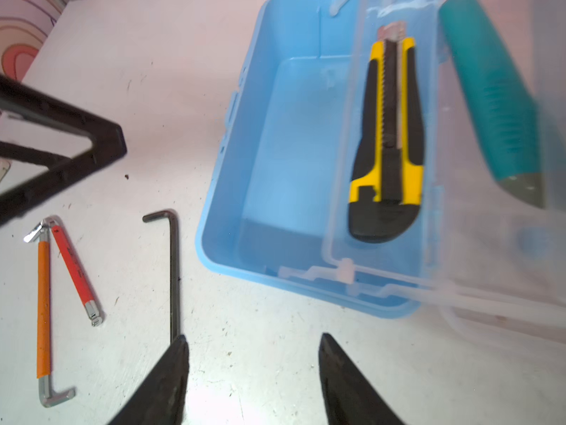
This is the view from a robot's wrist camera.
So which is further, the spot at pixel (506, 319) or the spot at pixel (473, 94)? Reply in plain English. Looks like the spot at pixel (506, 319).
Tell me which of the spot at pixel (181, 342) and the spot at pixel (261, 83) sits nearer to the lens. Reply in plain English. Pretty sure it's the spot at pixel (181, 342).
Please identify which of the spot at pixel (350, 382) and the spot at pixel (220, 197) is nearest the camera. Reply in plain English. The closer one is the spot at pixel (350, 382).
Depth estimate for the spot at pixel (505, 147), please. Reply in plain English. Maybe 152 millimeters.
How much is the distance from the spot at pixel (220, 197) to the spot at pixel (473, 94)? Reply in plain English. Roughly 184 millimeters.
